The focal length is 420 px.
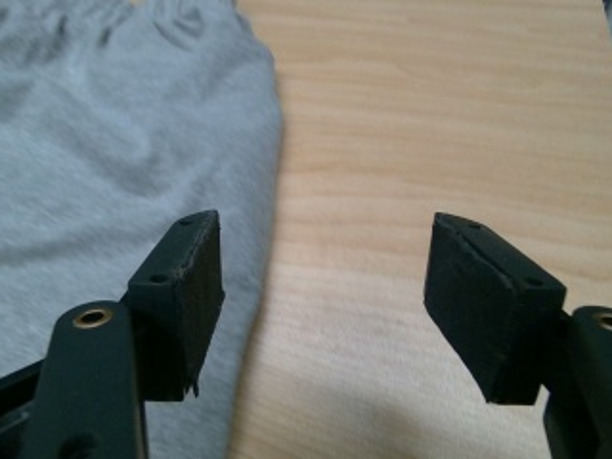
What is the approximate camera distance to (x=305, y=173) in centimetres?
19.5

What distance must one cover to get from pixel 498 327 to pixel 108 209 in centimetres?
16.7

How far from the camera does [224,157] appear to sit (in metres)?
0.191

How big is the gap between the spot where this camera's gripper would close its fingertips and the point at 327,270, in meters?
0.050

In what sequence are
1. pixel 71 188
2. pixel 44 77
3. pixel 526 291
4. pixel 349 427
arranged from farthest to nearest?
pixel 44 77
pixel 71 188
pixel 349 427
pixel 526 291

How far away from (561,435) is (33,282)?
174 mm

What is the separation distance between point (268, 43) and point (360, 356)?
21.8 centimetres

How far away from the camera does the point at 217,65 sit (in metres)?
0.230

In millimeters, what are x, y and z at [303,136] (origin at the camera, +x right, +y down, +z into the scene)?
(-2, -47, 211)

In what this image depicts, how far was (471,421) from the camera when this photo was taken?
0.126 m

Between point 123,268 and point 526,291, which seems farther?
point 123,268

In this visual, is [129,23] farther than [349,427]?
Yes

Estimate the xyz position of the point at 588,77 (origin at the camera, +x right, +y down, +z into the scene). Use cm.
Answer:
(15.5, -8.4, 23.3)

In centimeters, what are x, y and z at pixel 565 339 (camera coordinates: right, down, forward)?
(4.2, 1.8, 7.0)

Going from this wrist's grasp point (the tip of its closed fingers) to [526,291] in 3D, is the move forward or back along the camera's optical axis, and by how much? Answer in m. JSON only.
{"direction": "back", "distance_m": 0.043}

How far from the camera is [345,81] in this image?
0.789 feet

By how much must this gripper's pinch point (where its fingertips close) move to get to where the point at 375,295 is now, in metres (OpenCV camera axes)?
(0.021, 0.018, 0.042)

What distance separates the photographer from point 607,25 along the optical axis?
0.267m

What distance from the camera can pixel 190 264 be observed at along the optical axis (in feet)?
0.256

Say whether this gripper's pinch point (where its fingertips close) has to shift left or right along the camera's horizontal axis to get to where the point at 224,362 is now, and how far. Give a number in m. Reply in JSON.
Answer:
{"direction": "left", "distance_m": 0.031}

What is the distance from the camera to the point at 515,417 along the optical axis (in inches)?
4.99

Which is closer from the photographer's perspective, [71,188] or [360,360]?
[360,360]

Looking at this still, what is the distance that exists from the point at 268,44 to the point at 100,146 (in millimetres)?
128

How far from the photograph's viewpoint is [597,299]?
0.150 meters

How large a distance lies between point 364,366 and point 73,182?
0.526 ft

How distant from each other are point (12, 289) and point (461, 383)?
16.8 cm

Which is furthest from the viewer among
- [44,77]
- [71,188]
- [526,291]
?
[44,77]
